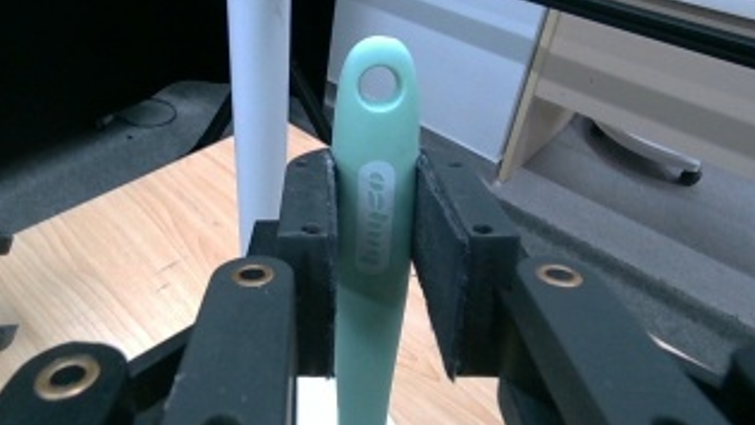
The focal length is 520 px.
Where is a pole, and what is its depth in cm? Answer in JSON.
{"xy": [256, 53], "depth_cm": 15.7}
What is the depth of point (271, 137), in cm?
17.6
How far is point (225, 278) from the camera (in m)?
0.069
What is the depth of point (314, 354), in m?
0.080
